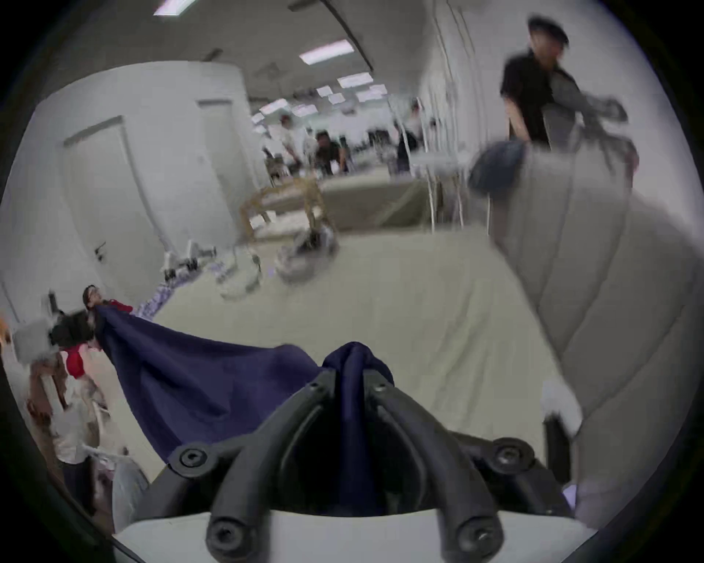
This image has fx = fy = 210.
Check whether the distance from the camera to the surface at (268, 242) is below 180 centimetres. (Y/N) Y
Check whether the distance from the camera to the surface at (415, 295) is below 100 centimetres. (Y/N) Y
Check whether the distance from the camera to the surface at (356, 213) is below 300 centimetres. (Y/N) Y
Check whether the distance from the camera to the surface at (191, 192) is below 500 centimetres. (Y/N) Y
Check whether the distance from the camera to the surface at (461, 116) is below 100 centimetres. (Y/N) N
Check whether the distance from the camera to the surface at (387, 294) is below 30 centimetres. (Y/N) N
